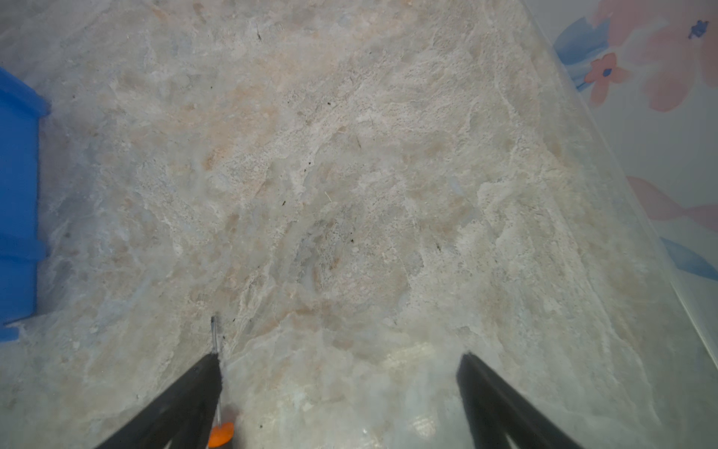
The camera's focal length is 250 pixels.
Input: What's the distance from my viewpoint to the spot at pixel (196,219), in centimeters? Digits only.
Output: 22.9
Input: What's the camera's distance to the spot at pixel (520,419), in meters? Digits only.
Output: 0.064
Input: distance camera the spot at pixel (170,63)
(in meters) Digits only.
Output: 0.268
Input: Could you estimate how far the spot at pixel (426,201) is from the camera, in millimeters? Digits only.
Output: 235
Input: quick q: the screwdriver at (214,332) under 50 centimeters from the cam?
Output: yes
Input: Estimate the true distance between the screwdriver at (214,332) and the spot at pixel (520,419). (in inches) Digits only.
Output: 8.4
